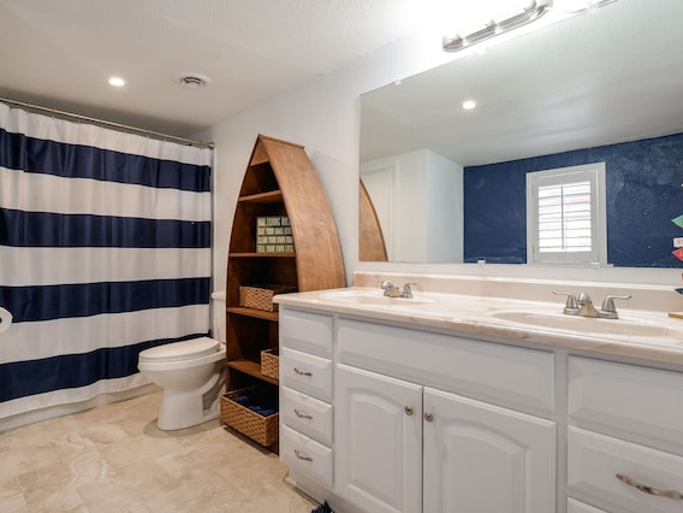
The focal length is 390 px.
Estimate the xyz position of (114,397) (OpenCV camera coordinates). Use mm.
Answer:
(-1638, 1021, 2796)

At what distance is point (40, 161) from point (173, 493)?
2146 millimetres

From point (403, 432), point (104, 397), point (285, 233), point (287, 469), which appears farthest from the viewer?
point (104, 397)

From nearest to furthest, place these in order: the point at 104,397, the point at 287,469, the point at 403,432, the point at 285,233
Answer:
the point at 403,432, the point at 287,469, the point at 285,233, the point at 104,397

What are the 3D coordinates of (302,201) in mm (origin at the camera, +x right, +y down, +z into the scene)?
(-211, -296, 2083)

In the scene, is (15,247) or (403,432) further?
(15,247)

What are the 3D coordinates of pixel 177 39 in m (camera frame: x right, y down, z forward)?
(-0.82, -1.09, 1.94)

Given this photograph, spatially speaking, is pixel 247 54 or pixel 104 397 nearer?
pixel 247 54

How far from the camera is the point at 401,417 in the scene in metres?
1.27

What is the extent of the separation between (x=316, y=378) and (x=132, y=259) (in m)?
1.97

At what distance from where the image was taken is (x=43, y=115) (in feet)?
8.52

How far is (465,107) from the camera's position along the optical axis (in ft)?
5.62

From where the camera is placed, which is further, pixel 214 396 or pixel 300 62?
pixel 214 396

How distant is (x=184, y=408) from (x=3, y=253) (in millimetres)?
1423

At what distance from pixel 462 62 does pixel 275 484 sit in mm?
2090

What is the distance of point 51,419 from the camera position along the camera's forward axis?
2.50 m

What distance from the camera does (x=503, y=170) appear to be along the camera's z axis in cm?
162

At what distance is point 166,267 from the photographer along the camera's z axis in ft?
9.75

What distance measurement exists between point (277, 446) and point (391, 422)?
1.04 meters

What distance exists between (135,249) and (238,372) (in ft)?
4.05

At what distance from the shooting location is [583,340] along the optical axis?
2.90 ft

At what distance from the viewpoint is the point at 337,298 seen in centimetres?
175

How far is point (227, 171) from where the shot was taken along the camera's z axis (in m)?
3.07
